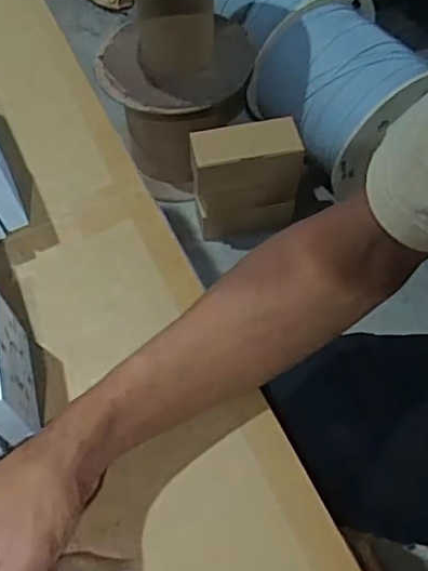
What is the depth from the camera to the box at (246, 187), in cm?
128.5
